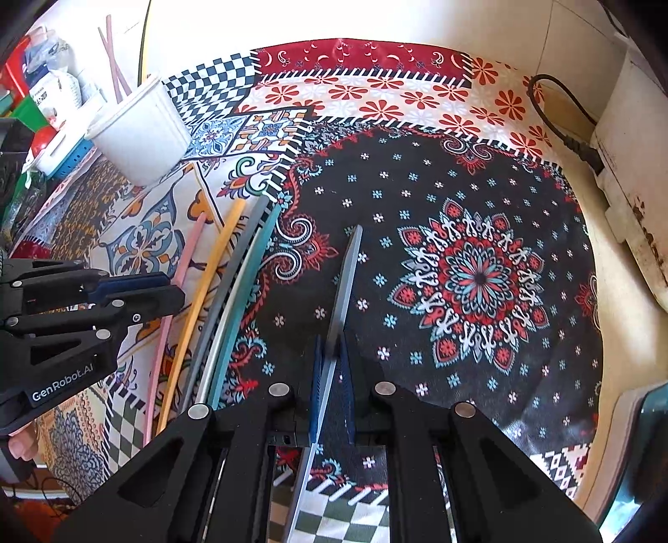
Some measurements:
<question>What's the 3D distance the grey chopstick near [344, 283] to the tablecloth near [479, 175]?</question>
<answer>approx. 0.133 metres</answer>
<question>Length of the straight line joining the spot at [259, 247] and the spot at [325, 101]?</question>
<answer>approx. 0.169 metres</answer>
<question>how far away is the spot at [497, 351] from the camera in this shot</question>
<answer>approx. 0.112 metres</answer>
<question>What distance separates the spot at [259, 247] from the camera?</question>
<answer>approx. 0.150 metres</answer>
